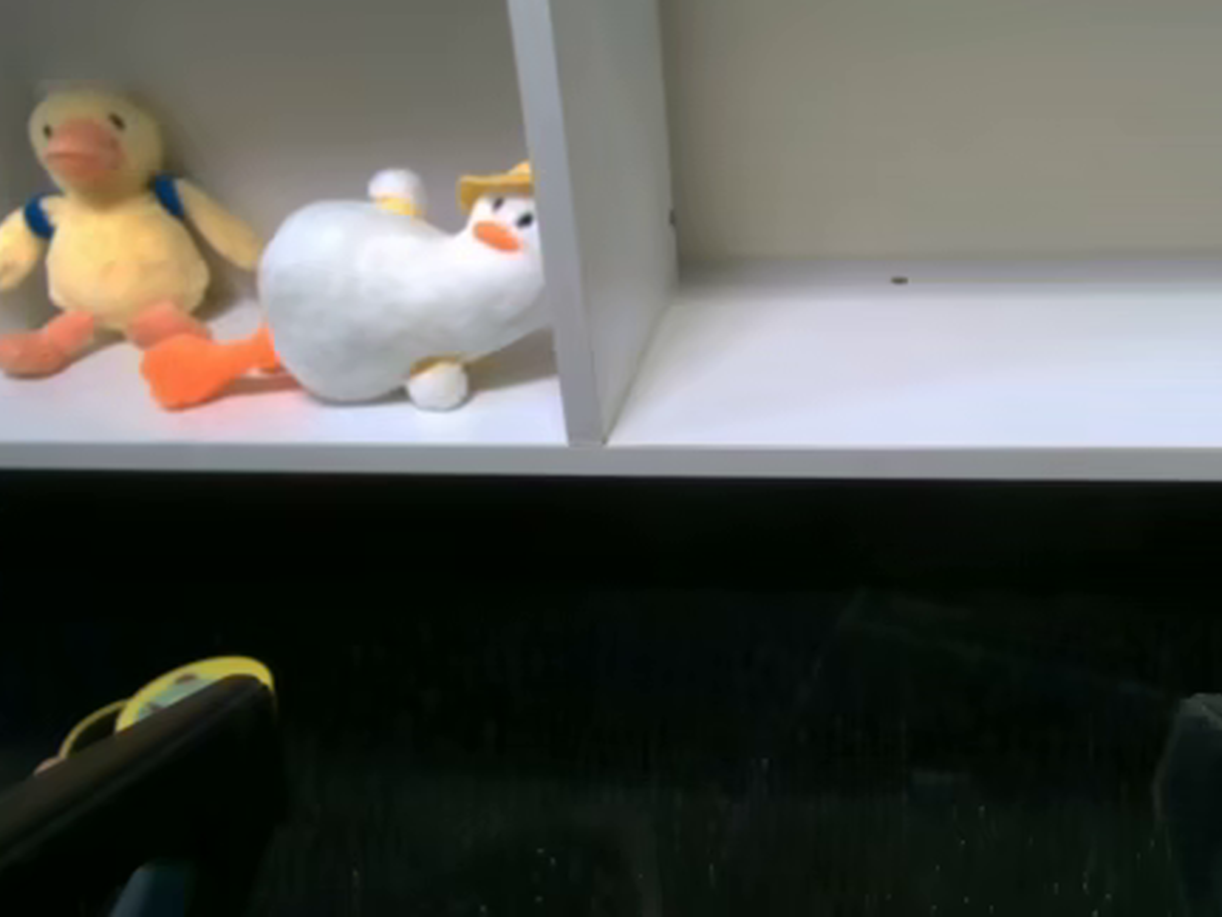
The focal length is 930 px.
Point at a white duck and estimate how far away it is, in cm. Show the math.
Location: (388, 295)
Edge pixels: (337, 202), (346, 400)
Span in the image = sqrt((346 - 337)^2 + (400 - 202)^2) = 198 px
Real span ≈ 7.4 cm
Depth = focal length * real span / span in the image = 930 * 7.4 / 198 = 34.8 cm
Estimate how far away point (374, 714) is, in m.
0.337
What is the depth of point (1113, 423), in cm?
31.5
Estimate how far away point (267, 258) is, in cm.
35.0
